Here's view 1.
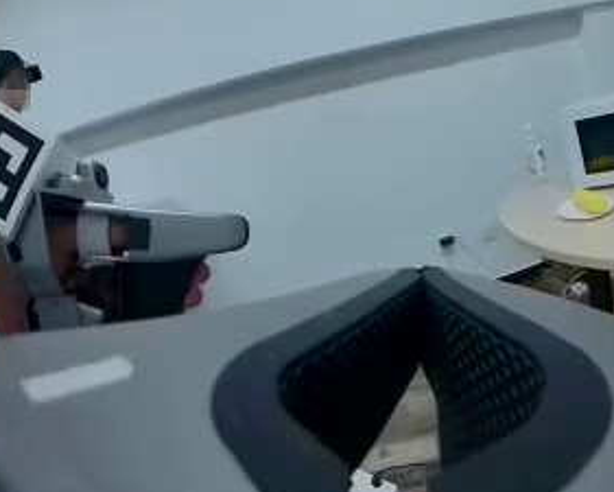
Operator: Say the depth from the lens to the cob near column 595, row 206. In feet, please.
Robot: roughly 1.9 feet
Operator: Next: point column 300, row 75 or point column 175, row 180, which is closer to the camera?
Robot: point column 300, row 75
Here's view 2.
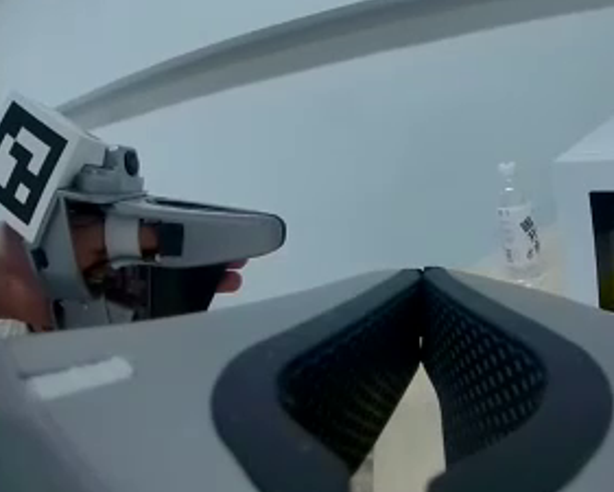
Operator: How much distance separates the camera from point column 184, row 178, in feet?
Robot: roughly 5.3 feet
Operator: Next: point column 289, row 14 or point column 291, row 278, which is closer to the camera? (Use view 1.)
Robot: point column 289, row 14
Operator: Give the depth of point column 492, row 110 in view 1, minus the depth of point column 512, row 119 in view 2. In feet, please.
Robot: 1.5 feet
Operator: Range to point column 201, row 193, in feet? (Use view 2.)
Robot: roughly 5.3 feet
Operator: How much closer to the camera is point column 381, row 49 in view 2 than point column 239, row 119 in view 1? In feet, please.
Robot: 2.2 feet
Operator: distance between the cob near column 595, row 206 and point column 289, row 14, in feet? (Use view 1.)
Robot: roughly 4.9 feet
